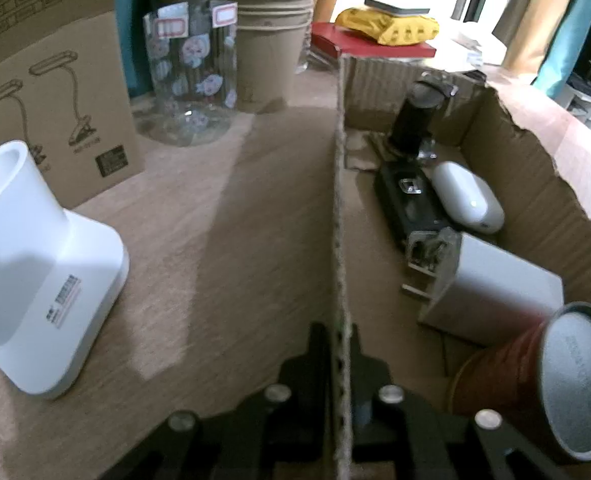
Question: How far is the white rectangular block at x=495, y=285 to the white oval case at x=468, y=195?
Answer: around 0.072 m

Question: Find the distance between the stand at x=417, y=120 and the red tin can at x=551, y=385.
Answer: around 0.155 m

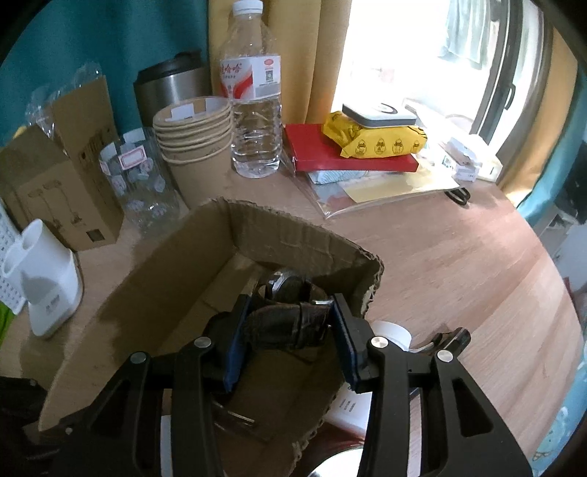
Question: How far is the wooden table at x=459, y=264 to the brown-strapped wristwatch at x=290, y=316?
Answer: around 0.220 m

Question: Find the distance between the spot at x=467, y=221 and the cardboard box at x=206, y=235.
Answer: around 0.329 m

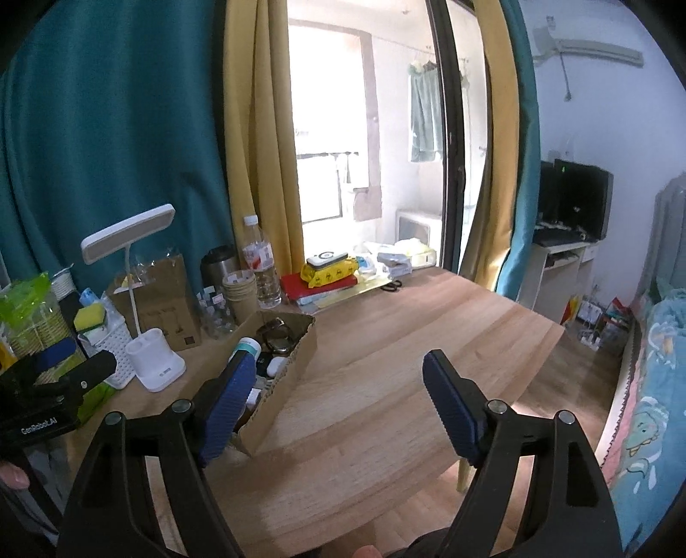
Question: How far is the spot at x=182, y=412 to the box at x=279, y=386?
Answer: around 0.298 m

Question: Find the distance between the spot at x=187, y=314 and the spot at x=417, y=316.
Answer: around 0.488 m

